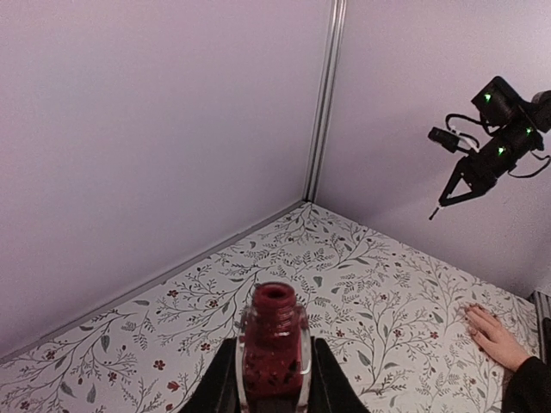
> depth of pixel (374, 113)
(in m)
0.703 metres, roughly.
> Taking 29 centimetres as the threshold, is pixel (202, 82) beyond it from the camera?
yes
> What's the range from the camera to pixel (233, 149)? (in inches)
I'd say 22.8 inches.
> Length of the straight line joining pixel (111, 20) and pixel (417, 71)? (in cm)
About 64.5 centimetres apart.
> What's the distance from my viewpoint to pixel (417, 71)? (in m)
Estimated at 0.601 metres.
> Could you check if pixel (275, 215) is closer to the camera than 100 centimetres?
yes
